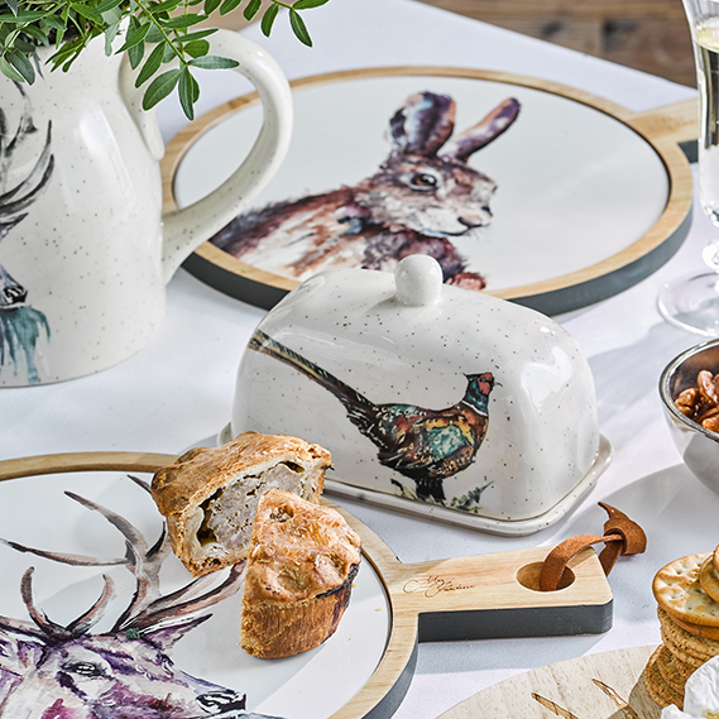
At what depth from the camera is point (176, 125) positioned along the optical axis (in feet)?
5.92

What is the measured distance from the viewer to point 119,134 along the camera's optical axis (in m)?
1.33

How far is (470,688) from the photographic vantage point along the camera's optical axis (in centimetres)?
110

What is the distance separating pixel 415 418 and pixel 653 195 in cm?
51

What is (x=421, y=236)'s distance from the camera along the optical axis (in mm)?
1553

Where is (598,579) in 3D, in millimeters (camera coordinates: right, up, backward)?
(153, -141, -1160)

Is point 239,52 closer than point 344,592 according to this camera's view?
No

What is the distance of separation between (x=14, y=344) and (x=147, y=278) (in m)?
0.11

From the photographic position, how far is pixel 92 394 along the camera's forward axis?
1.39 m

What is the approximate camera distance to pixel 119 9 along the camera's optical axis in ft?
3.88

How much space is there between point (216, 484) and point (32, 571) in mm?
132

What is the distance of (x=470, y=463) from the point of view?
1.21 meters

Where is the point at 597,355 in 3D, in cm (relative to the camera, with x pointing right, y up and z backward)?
(19, 0, -145)

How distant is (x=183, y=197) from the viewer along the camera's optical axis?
1614 mm

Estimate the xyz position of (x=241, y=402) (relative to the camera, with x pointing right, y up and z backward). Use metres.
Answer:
(-0.08, -0.03, -1.28)

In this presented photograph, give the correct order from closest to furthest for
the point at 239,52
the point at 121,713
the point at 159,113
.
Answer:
the point at 121,713 < the point at 239,52 < the point at 159,113

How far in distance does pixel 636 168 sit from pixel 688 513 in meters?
0.50

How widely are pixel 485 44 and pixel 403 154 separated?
339 millimetres

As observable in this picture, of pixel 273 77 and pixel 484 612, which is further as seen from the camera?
pixel 273 77

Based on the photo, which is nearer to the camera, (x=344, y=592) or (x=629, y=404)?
(x=344, y=592)

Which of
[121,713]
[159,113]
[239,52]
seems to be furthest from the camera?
[159,113]

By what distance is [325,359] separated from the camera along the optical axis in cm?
124

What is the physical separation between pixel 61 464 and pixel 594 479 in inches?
14.6
